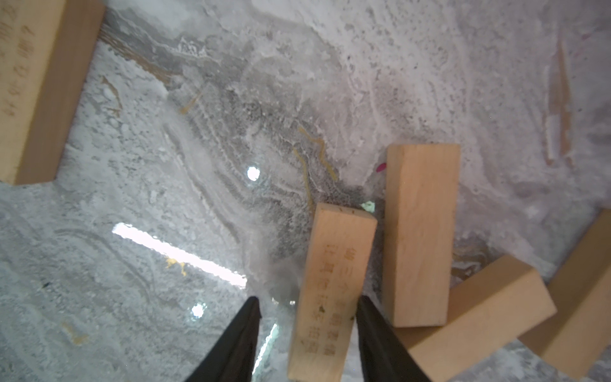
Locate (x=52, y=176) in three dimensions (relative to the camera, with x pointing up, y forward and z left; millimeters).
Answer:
(4, 94, 111)

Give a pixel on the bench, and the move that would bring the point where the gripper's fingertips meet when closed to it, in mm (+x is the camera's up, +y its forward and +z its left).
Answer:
(165, 132), offset (73, 0, 63)

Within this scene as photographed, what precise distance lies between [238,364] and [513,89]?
15.3 centimetres

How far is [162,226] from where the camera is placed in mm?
101

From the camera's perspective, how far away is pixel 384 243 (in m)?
0.103

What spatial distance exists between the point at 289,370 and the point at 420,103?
12.5 centimetres

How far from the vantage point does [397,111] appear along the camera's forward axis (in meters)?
0.097

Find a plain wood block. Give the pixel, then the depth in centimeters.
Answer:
[419,231], 9.0 centimeters

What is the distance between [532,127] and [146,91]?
6.92 inches

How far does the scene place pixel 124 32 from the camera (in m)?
0.089

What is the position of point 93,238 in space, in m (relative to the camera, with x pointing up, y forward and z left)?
(-0.022, 0.100, 0.100)

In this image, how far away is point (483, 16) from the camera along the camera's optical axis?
0.305 feet

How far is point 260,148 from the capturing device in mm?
98

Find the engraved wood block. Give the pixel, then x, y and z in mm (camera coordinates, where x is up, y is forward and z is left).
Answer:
[330,291], at (-41, 90, -11)

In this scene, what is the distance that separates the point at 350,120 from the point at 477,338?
4.28 inches

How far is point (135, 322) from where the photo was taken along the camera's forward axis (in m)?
0.107

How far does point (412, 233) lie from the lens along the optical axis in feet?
0.295
